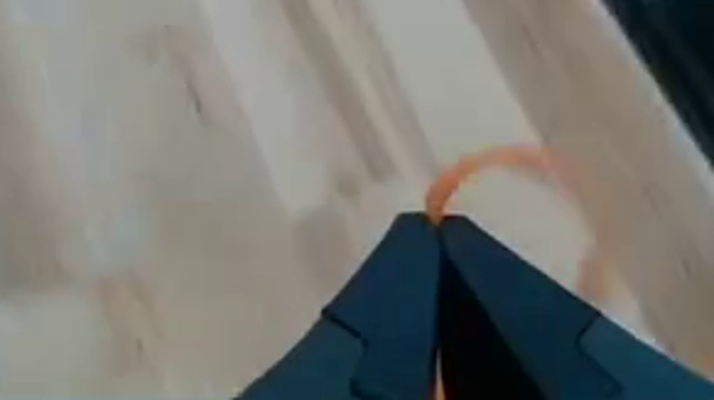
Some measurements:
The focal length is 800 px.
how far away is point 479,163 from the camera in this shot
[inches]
10.1 inches
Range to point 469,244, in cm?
9.5 centimetres
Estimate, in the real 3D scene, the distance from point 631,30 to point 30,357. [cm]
22.5 centimetres
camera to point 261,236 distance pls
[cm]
24.2 centimetres
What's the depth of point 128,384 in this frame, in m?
0.223 metres
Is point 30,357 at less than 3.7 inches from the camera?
no
